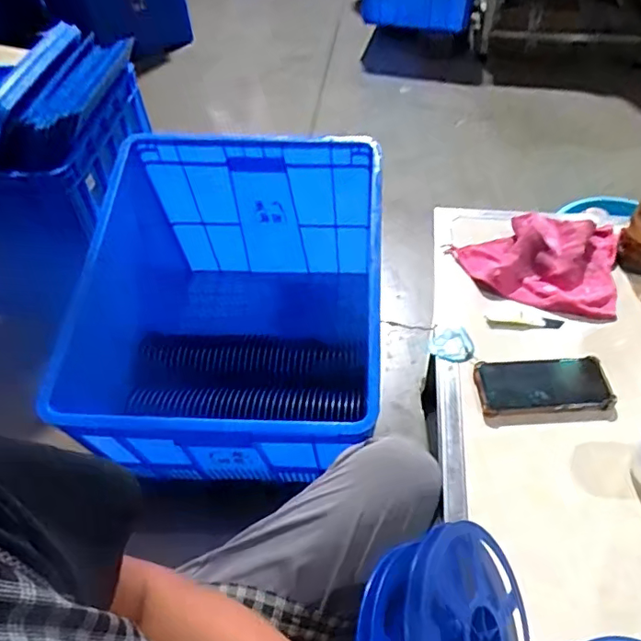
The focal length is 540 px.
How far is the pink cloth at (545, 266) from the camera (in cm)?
81.5
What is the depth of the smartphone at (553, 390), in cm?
67.2
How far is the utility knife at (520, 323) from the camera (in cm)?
74.9
